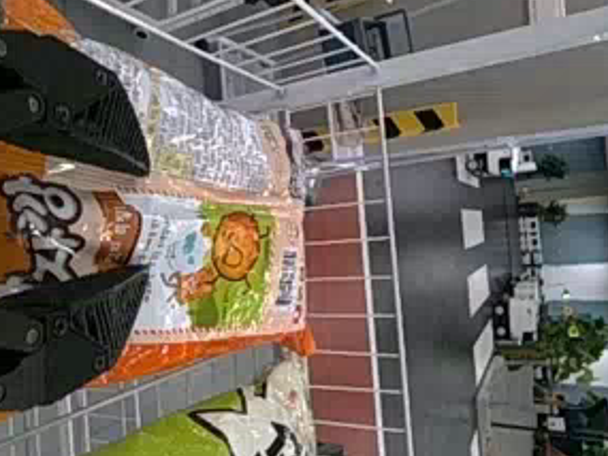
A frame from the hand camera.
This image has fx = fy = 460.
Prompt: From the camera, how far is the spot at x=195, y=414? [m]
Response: 0.244 meters

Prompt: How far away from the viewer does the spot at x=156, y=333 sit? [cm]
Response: 20.0 centimeters

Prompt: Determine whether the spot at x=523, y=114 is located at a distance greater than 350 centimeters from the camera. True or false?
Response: False

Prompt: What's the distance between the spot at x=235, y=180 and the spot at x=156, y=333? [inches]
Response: 3.4 inches

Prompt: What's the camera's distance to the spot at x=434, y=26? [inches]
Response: 76.6 inches

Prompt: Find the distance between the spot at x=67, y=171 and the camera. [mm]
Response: 164 millimeters

